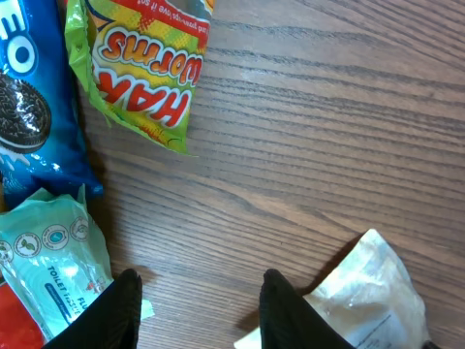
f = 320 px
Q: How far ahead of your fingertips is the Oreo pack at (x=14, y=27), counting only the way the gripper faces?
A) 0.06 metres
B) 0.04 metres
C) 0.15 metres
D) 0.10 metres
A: D
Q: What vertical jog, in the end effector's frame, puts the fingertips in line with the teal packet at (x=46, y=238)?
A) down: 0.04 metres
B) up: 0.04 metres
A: A
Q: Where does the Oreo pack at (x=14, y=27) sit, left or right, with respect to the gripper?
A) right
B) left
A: B
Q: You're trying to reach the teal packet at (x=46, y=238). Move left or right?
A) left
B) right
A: A
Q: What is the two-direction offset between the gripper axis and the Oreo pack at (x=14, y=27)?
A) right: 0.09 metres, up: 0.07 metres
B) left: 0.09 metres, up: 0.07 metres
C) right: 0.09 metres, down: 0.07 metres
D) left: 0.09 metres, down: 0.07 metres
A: B
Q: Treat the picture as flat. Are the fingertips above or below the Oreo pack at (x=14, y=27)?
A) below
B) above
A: A
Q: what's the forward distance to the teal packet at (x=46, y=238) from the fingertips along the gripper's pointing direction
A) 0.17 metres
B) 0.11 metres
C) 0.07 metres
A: C
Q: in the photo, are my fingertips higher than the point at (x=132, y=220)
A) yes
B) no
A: B
